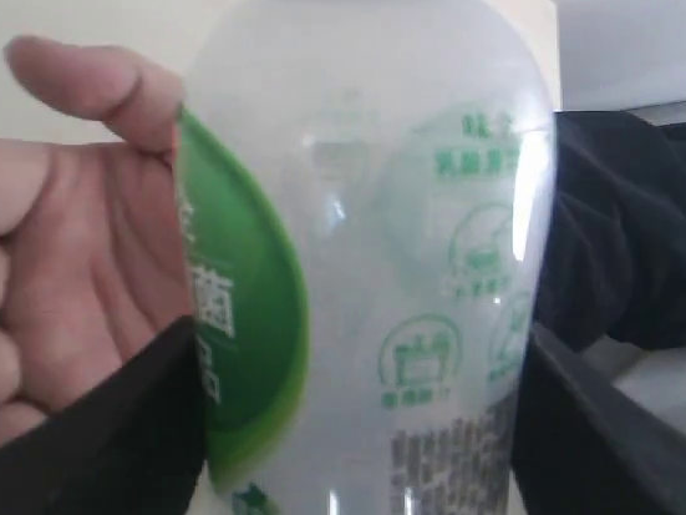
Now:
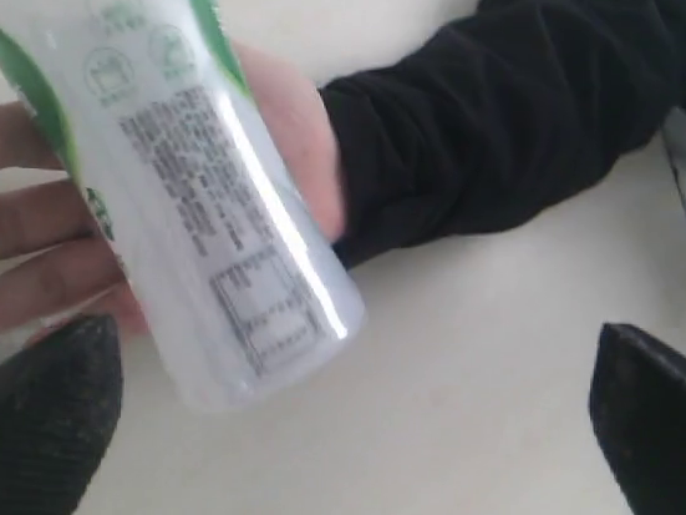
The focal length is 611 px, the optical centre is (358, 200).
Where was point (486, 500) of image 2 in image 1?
out of view
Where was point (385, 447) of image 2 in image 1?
out of view
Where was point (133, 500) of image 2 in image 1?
out of view
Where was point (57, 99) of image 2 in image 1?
moved
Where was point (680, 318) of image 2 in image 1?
out of view
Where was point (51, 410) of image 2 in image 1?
on the gripper
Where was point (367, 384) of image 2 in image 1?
out of view
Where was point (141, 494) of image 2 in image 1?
out of view
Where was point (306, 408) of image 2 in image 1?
out of view
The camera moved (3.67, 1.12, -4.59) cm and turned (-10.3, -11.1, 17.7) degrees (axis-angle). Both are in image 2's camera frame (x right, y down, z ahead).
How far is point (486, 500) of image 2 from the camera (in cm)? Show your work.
In image 1: out of view, so can't triangulate
Depth by eye ~ 40.9 cm
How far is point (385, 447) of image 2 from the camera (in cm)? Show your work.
In image 1: out of view, so can't triangulate
Depth by eye ~ 36.5 cm
